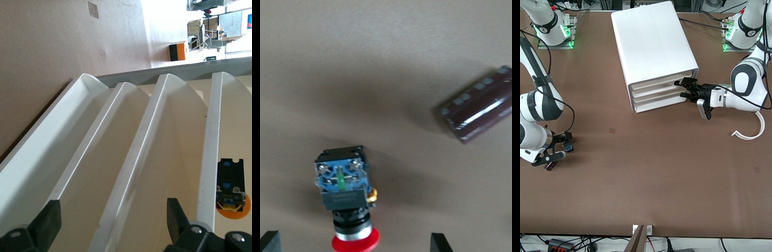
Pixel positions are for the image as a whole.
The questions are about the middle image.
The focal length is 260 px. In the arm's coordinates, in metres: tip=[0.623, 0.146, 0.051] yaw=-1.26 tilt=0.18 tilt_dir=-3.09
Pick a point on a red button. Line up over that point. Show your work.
Red button: at (345, 196)
Spot straight below the gripper: (361, 214)
Offset right in the picture ≈ -0.011 m
Offset up in the picture ≈ 0.016 m
Picture right, in the arm's axes = (cos(yaw), sin(yaw)) = (cos(-1.26), sin(-1.26)) = (0.306, -0.952)
Picture up, in the arm's axes = (-sin(yaw), cos(yaw)) = (0.952, 0.306)
Move = offset right × picture right + offset up × picture up = -0.011 × (0.306, -0.952) + 0.016 × (0.952, 0.306) = (0.012, 0.015) m
New position = tip + move = (0.623, 0.146) + (0.012, 0.015) = (0.635, 0.161) m
Distance to move = √(0.012² + 0.015²) = 0.019 m
Lined up to begin with (within 0.02 m)? 0.019 < 0.02, so yes
